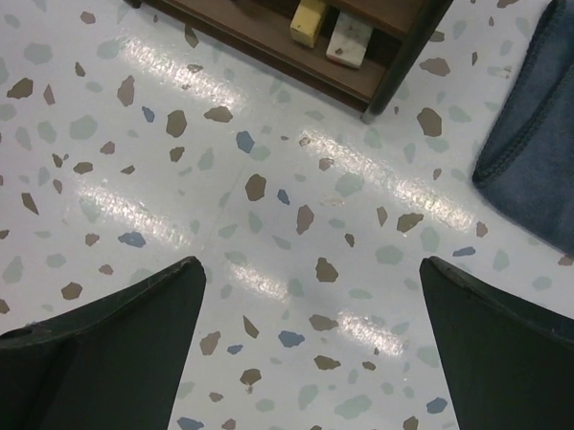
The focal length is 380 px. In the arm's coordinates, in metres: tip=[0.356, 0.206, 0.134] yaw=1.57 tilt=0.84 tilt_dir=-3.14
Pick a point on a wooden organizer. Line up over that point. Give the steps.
Wooden organizer: at (403, 12)
Where the gripper would land: (313, 239)
Offset right in the image ~ 0.042 m
Offset up in the image ~ 0.113 m
Image right, in the arm's axes = (cos(yaw), sin(yaw)) = (cos(1.57), sin(1.57)) = (0.001, 1.000)
Image up, in the arm's axes = (-sin(yaw), cos(yaw)) = (-1.000, 0.001)
Move = offset right * image right + offset up * image up = 0.042 * (0.001, 1.000) + 0.113 * (-1.000, 0.001) = (-0.113, 0.042) m
Target = tip + move = (0.356, 0.206) + (-0.113, 0.042) = (0.243, 0.248) m
Length of the move = sqrt((-0.113)**2 + 0.042**2) = 0.121 m
Already lined up (within 0.02 m)? 0.121 >= 0.02, so no
